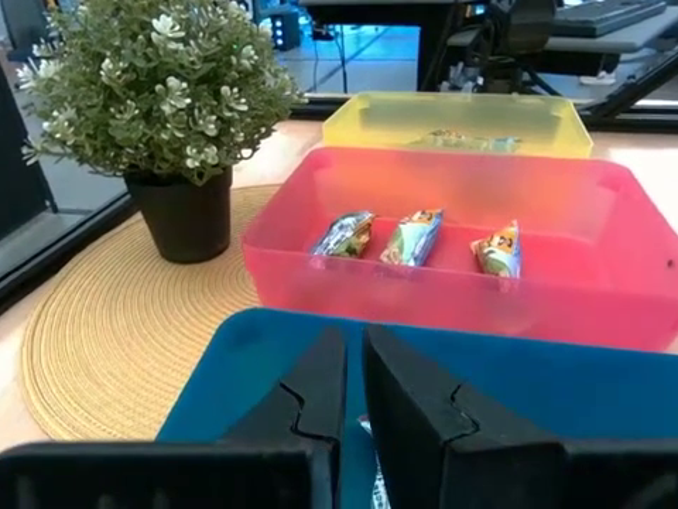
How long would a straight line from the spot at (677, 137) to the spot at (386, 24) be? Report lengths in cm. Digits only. 72.8
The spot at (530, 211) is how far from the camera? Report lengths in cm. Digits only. 41.2
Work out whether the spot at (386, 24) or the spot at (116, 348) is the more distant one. spot at (386, 24)
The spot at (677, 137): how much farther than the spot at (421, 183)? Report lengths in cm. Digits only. 21.4
